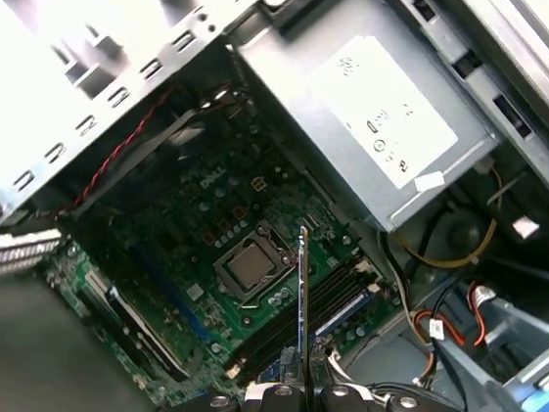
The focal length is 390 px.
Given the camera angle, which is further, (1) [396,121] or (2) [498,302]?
(2) [498,302]

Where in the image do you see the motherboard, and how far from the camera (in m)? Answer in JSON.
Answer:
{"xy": [213, 228], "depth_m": 0.357}

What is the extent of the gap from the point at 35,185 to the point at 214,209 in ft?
0.562

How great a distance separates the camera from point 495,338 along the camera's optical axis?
0.356 meters

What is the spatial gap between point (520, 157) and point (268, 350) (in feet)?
0.836

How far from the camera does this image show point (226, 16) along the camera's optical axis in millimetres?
198

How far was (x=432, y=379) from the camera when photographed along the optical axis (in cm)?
31.8

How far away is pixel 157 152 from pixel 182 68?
6.0cm

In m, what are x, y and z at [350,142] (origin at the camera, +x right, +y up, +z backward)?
(0.042, 0.035, -0.211)

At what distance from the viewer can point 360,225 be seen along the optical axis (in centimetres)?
36.5

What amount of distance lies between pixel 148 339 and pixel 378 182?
205 millimetres

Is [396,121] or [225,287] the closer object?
[396,121]

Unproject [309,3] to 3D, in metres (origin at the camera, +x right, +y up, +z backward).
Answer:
(0.019, 0.107, -0.205)

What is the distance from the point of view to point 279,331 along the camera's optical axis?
1.155ft

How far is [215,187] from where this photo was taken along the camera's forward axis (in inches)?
14.06

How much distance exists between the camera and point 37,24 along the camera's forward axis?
1.203 ft

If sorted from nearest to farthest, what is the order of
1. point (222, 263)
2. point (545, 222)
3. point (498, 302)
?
point (545, 222)
point (498, 302)
point (222, 263)

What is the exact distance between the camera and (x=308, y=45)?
210 mm
